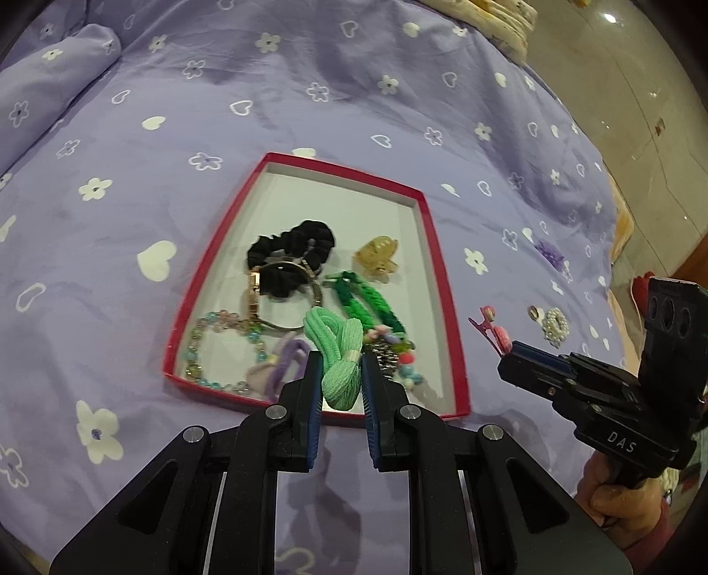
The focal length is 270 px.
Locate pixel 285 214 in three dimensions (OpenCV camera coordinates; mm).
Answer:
(-60, -82, 281)

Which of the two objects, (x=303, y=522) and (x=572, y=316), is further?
(x=572, y=316)

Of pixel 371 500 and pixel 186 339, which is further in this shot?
pixel 186 339

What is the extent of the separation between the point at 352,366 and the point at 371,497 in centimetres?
9.3

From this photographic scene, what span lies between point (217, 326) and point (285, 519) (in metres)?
0.140

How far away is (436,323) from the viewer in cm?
24.2

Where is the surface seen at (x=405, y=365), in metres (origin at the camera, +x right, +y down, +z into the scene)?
(0.050, 0.058, 0.202)

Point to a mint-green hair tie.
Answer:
(336, 349)

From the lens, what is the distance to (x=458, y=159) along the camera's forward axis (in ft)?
1.589

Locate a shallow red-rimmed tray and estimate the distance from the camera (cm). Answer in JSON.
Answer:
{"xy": [216, 260], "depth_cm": 21.1}

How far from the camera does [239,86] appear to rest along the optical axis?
1.117 ft

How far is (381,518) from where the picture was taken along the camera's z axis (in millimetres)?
118

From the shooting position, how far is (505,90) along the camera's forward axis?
1.349 feet

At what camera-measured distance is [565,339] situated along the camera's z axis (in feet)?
1.065

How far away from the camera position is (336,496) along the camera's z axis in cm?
12.3

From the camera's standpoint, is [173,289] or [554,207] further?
[554,207]

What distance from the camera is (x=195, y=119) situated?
30.3 cm

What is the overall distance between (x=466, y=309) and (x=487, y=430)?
23.5 cm

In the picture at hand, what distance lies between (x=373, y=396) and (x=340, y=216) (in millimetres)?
247
